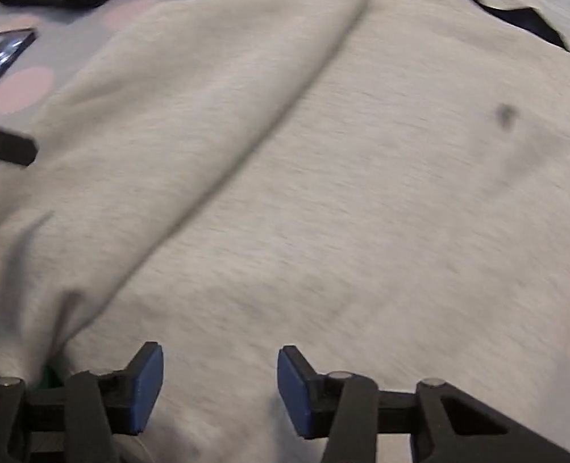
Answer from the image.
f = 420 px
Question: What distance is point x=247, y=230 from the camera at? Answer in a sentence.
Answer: I'd say 243 mm.

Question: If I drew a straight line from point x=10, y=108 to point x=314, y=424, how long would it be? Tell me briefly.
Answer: 383 mm

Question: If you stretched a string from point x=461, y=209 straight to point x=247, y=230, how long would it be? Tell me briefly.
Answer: Estimated: 131 mm.

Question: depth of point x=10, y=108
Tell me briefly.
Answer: 324 mm from the camera.

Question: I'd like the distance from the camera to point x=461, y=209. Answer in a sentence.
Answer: That's 247 mm.

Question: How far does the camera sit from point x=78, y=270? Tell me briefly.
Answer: Maybe 218 mm.

